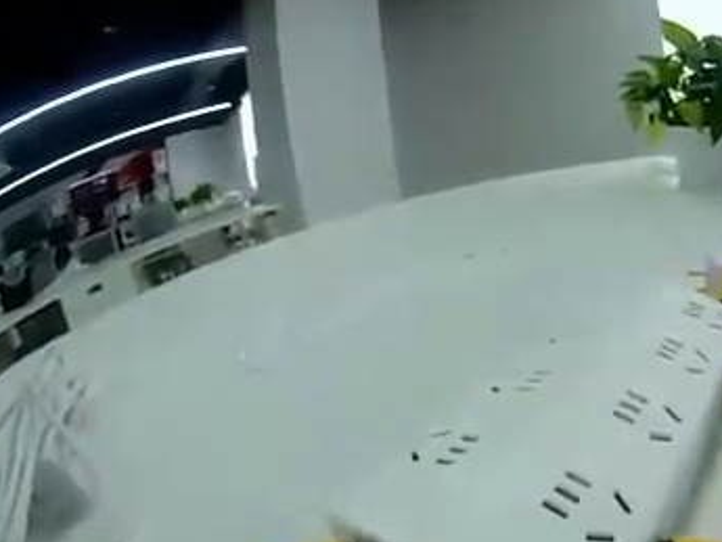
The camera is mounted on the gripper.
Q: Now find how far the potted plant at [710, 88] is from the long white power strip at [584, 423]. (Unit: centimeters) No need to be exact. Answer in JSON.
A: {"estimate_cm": 82}
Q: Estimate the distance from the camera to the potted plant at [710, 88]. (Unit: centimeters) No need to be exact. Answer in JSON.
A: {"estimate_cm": 58}
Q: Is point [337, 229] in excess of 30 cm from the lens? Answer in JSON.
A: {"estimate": true}
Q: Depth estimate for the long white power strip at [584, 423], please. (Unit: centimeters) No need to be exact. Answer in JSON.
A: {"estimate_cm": 12}
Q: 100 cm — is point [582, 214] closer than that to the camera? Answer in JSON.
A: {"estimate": true}
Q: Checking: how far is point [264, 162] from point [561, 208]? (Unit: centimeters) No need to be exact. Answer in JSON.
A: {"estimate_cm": 305}
